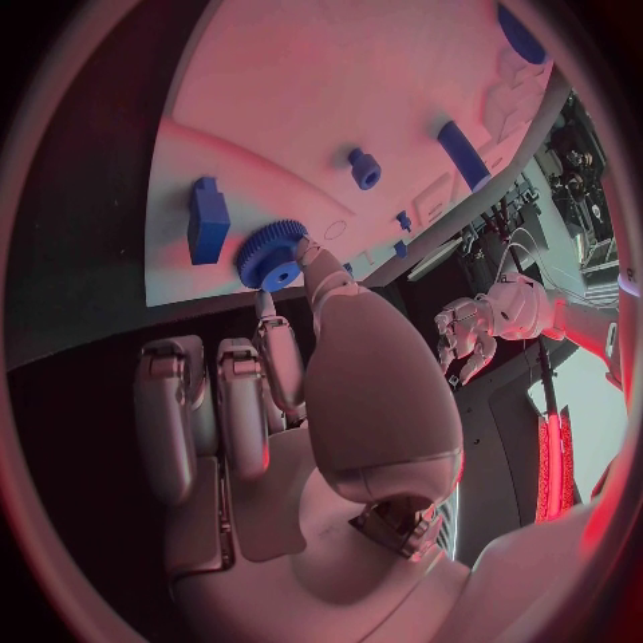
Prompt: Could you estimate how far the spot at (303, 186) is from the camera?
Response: 96 millimetres

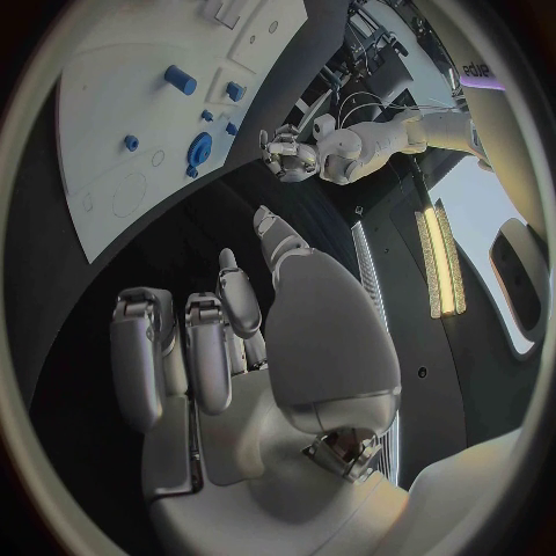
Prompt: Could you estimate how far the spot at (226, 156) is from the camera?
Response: 382 millimetres

